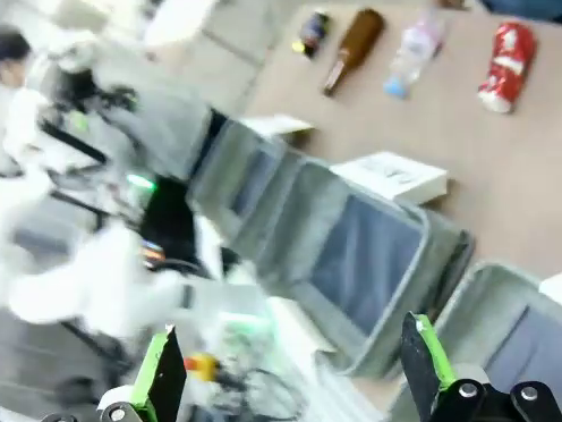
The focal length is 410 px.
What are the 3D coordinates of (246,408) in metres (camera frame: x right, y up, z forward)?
(-0.081, -0.468, 0.906)

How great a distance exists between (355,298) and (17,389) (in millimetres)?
3399

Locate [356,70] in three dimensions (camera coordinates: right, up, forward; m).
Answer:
(0.145, 0.271, 0.765)

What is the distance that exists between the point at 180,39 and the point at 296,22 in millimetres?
1075

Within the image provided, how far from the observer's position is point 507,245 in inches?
17.34

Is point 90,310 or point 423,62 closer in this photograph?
point 423,62

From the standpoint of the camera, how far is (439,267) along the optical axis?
1.463 feet

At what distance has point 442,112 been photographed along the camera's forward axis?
575 mm

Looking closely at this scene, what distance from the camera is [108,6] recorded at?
4240 millimetres

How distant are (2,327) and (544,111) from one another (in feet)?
13.48

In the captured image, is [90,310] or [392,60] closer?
[392,60]

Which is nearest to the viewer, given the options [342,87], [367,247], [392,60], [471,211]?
[471,211]

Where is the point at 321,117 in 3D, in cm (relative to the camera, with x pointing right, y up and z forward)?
(8.0, 18.5, 80.7)

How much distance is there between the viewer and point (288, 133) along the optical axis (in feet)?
2.67

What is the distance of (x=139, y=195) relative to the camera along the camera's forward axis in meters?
1.92

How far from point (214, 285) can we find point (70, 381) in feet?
10.14

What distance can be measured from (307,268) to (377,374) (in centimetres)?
23.9

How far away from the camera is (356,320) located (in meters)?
0.58

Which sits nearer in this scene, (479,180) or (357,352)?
(479,180)

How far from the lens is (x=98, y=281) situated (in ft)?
2.74

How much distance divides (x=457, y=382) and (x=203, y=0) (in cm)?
208.6

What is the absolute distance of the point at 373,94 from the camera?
70.7 cm

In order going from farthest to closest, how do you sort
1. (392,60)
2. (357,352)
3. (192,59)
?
(192,59) > (392,60) > (357,352)
